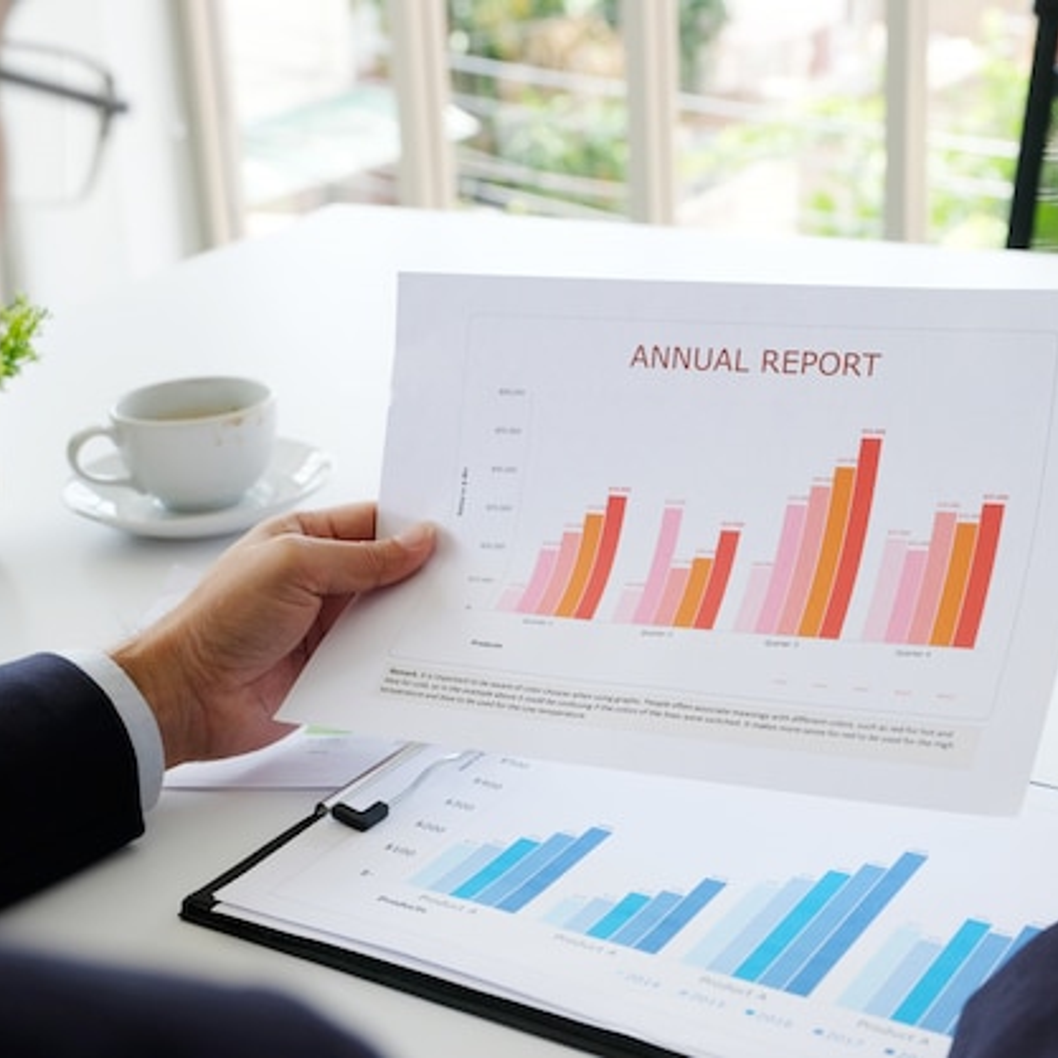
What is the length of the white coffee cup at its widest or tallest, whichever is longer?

0.11 m

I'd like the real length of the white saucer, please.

0.14 m

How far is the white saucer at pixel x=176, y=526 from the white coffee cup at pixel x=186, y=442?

0.04 m

